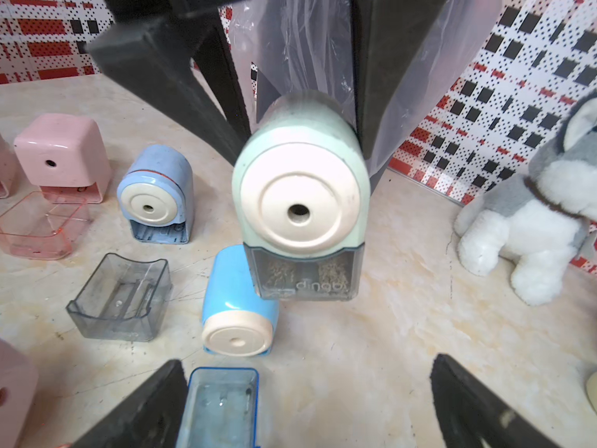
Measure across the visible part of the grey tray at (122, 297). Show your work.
True size: about 6.8 cm
Edge pixels: (113, 339), (123, 257)
Size in the image = sqrt((123 - 113)^2 + (339 - 257)^2) = 83 px
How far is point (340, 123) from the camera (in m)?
0.10
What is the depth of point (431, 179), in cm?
59.4
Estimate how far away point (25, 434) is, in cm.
17.3
